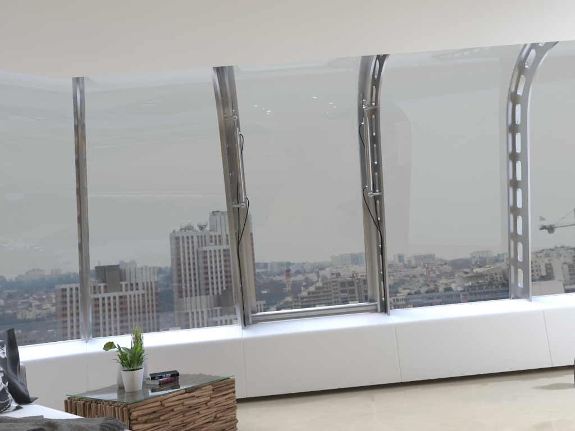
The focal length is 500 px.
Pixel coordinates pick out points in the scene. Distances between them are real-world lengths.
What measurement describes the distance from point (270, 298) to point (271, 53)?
2699 mm

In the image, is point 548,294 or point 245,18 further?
point 548,294

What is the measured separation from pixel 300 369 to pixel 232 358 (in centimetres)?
68

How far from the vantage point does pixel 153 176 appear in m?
5.25

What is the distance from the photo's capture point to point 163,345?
16.2 feet

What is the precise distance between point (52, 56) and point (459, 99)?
153 inches

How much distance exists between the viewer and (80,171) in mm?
4924

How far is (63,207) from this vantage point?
203 inches

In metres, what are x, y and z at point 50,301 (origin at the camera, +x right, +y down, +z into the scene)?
(-2.47, 0.90, 5.19)

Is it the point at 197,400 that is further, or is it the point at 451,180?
the point at 451,180

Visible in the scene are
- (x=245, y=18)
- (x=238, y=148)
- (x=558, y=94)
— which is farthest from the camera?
(x=558, y=94)

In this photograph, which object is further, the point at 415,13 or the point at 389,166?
the point at 389,166

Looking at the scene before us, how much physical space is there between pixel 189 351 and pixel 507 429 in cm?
293

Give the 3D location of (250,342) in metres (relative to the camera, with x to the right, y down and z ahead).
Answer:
(-0.37, 1.26, 4.97)

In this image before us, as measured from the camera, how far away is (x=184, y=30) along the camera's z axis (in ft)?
11.3

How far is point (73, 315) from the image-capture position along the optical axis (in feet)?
17.5

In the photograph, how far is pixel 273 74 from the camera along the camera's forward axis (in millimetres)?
4897

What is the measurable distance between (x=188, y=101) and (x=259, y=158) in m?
0.92

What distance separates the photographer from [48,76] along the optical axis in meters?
3.95

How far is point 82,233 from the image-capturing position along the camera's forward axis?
16.4 feet

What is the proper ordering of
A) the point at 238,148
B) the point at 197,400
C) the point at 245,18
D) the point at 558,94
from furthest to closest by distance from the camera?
the point at 558,94 > the point at 238,148 > the point at 197,400 > the point at 245,18

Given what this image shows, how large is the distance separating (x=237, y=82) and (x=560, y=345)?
419cm

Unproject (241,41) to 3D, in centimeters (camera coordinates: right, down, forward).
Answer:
(-34, -129, 369)
